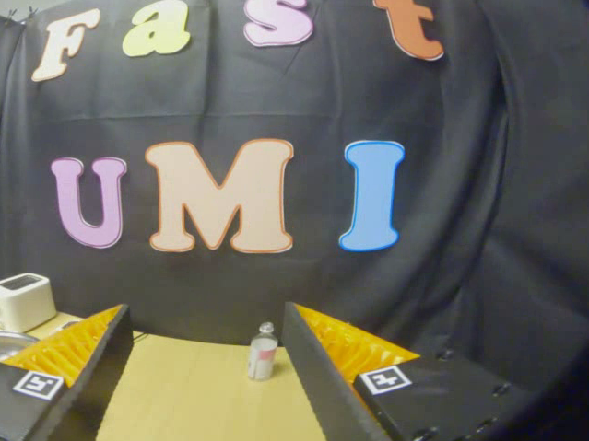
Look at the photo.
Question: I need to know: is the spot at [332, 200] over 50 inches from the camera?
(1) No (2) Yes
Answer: 1

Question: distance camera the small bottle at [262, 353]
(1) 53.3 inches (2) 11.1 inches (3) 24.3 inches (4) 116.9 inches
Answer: 3

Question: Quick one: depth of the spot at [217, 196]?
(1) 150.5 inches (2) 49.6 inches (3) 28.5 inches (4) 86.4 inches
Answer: 3

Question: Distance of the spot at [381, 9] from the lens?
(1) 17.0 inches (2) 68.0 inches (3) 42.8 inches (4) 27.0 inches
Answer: 4

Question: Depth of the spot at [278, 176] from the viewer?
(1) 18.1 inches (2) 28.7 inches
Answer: 2

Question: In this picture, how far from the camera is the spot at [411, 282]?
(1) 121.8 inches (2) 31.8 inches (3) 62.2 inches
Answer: 2

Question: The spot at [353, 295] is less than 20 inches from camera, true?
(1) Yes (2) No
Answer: 2

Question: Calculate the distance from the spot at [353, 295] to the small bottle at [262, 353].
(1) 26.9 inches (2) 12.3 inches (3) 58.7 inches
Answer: 2

